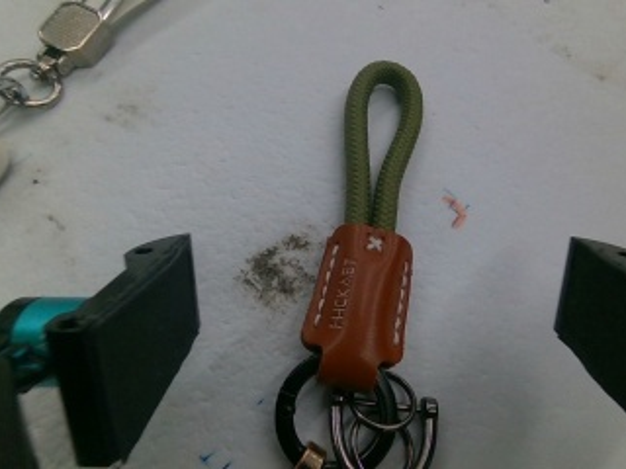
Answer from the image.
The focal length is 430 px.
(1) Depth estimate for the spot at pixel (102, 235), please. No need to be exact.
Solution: approx. 12 cm
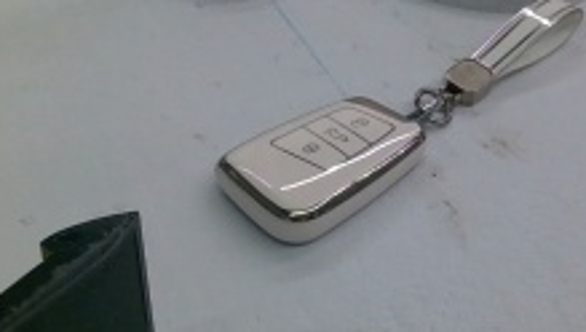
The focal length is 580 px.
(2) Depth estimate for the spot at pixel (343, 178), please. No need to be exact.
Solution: approx. 18 cm
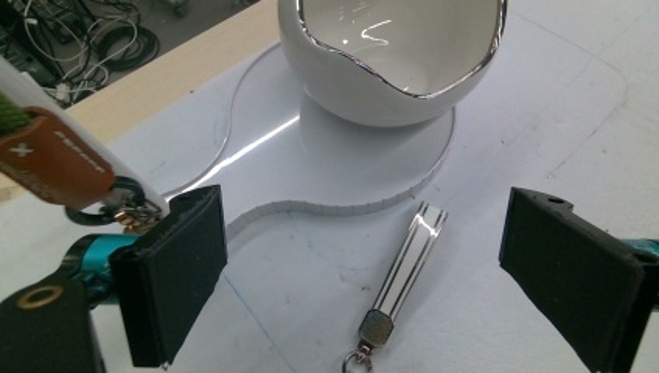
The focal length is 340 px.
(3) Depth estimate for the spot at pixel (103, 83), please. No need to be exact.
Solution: approx. 115 cm
